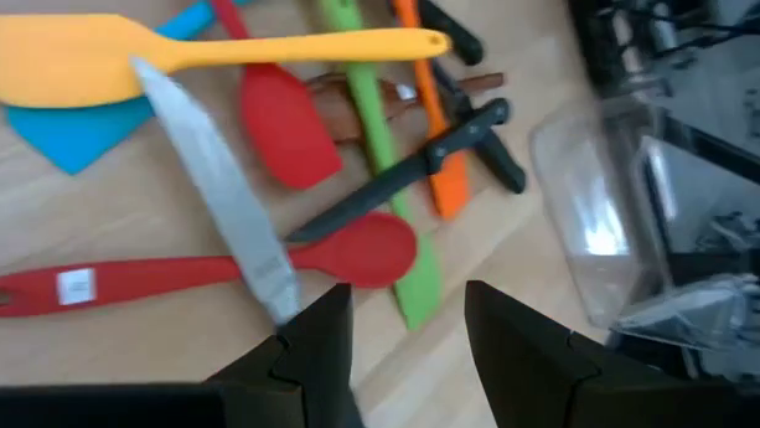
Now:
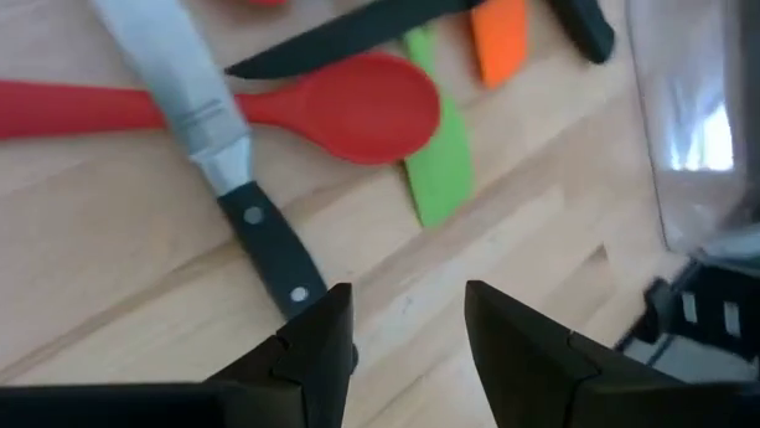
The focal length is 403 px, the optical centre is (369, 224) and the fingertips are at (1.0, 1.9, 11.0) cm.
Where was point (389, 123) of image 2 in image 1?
[385, 258]
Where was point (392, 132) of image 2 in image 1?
[386, 264]
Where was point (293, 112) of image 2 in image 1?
[324, 258]
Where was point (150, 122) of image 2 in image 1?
[231, 276]
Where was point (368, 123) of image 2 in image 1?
[371, 260]
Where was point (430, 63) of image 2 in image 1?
[407, 213]
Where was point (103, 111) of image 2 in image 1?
[202, 274]
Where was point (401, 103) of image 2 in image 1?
[391, 244]
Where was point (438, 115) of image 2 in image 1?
[416, 249]
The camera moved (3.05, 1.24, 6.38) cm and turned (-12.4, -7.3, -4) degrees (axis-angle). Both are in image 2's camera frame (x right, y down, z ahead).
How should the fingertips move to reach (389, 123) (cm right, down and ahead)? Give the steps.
In image 1: (385, 258)
Lens distortion: small
Corrected for the turn = (385, 258) rotated by (12.4, 7.3, 4) degrees = (438, 173)
Shift in y = 173 - 123 = 50 px
Pixels from centre = 173 - 224 = -51 px
Depth = (focal length · move down - pixels from centre · move ahead) / shift = (403 · 1.24 - (-51) · 6.38) / 50 = (499.72 - (-325.38)) / 50 = 825.1 / 50 = 16.5 cm
Right of the camera = (x - centre x) · depth / focal length = (389 - 369) · 16.5 / 403 = 0.8 cm
Down from the camera = (y - centre y) · depth / focal length = (123 - 224) · 16.5 / 403 = -4.1 cm
From the fingertips = (right, down, depth) - fingertips = (0.8, -4.1, 16.5) - (1.0, 1.9, 11.0) = (-0.2, -6.0, 5.5) cm
Between the fingers? no
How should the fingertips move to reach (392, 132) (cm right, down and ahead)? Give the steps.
In image 1: (386, 264)
Lens distortion: small
Corrected for the turn = (386, 264) rotated by (12.4, 7.3, 4) degrees = (438, 179)
Shift in y = 179 - 132 = 47 px
Pixels from centre = 179 - 224 = -45 px
Depth = (focal length · move down - pixels from centre · move ahead) / shift = (403 · 1.24 - (-45) · 6.38) / 47 = (499.72 - (-287.1)) / 47 = 786.82 / 47 = 16.7 cm
Right of the camera = (x - centre x) · depth / focal length = (392 - 369) · 16.7 / 403 = 1.0 cm
Down from the camera = (y - centre y) · depth / focal length = (132 - 224) · 16.7 / 403 = -3.8 cm
From the fingertips = (right, down, depth) - fingertips = (1.0, -3.8, 16.7) - (1.0, 1.9, 11.0) = (0.0, -5.7, 5.7) cm
Between the fingers? no
